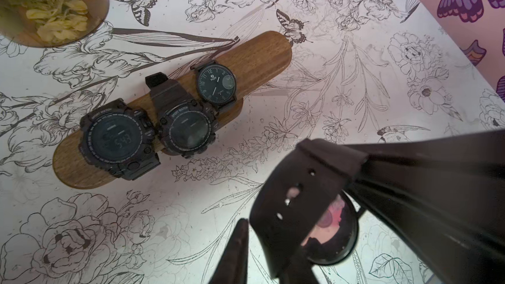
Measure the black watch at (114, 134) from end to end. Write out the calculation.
Actual span ≈ 6.5 cm
Edges: (101, 107), (136, 178)
Span in the image = √((136 - 101)² + (178 - 107)²) = 79 px
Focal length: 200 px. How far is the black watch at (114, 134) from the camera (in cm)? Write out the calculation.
Depth = focal length × actual span / span in the image = 200 × 6.5 / 79 = 16.5 cm
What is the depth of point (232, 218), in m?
0.247
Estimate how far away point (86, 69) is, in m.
0.270
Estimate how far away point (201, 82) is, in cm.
19.7
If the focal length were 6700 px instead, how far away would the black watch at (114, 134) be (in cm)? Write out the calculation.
Depth = focal length × actual span / span in the image = 6700 × 6.5 / 79 = 551.3 cm
